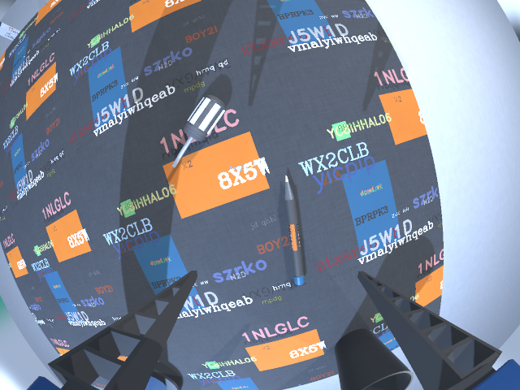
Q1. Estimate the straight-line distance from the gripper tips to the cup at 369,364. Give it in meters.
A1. 0.166 m

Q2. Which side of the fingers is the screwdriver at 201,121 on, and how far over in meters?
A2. 0.062 m to the left

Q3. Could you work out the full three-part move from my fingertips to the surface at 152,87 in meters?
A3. 0.125 m to the left, 0.147 m up, 0.089 m forward

